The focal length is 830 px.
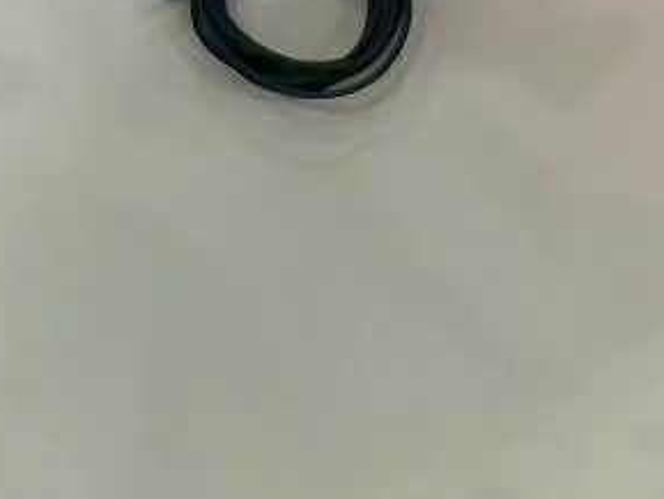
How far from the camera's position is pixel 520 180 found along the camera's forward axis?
47.2 centimetres

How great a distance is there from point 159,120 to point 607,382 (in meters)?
0.291

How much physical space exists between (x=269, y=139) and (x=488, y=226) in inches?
5.12

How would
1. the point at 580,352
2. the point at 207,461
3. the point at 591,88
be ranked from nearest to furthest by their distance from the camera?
the point at 207,461 < the point at 580,352 < the point at 591,88

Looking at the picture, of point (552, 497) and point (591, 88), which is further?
point (591, 88)

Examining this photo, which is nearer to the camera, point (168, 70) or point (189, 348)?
point (189, 348)

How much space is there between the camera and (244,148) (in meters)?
0.461

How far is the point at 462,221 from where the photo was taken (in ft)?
1.522

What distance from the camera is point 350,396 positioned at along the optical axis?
1.445ft

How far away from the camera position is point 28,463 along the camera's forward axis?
1.374ft

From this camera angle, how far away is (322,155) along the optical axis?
1.522 feet

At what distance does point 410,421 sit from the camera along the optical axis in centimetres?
44.1

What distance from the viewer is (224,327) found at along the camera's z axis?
44.1cm

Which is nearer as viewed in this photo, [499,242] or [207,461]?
[207,461]

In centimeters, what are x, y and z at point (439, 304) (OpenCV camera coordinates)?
(5.9, 2.9, 45.4)

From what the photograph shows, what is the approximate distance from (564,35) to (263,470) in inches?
12.25

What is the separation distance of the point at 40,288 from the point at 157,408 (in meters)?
0.092

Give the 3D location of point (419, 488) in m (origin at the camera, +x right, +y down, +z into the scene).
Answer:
(0.047, 0.127, 0.435)

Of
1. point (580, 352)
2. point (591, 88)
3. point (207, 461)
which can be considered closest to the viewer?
point (207, 461)

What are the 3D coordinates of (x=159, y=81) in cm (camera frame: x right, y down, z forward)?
(-9.6, -9.6, 46.4)

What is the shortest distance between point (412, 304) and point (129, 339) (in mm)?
153

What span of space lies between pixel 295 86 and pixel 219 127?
4.8 cm

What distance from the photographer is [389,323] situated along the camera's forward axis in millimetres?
450
